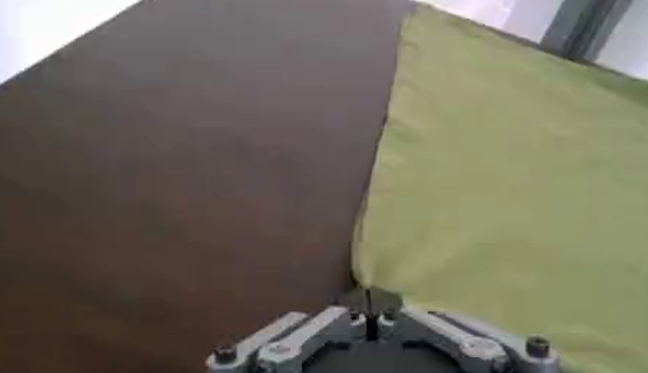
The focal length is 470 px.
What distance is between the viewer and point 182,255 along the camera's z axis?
0.769 feet

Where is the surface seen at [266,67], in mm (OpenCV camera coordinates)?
(-47, -98, 393)

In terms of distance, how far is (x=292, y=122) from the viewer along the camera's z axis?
0.341 m

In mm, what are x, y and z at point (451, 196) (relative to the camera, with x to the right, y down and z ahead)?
(84, 7, 309)

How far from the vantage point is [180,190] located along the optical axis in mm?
267

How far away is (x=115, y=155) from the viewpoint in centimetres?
27.8

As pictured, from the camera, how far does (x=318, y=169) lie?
0.308 metres

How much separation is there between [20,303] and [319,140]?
0.650 feet

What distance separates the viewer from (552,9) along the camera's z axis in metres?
0.777

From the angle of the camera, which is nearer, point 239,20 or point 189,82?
point 189,82

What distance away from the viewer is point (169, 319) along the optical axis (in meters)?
0.206

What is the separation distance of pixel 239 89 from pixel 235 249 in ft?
0.516

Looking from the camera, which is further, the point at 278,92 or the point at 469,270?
the point at 278,92

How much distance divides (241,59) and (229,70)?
2.4cm

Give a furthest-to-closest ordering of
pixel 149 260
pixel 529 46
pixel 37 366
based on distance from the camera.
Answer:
pixel 529 46 → pixel 149 260 → pixel 37 366

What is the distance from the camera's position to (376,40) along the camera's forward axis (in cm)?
48.9

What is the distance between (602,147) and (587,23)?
48.8cm

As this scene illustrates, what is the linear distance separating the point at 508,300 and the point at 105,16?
94.7 centimetres

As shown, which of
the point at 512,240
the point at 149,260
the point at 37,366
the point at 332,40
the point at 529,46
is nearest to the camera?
the point at 37,366

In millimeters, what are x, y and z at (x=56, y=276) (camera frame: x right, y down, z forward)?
(-117, 39, 210)

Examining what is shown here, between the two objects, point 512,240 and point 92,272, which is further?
point 512,240

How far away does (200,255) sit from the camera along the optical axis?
9.32 inches

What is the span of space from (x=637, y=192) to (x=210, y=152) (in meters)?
0.328
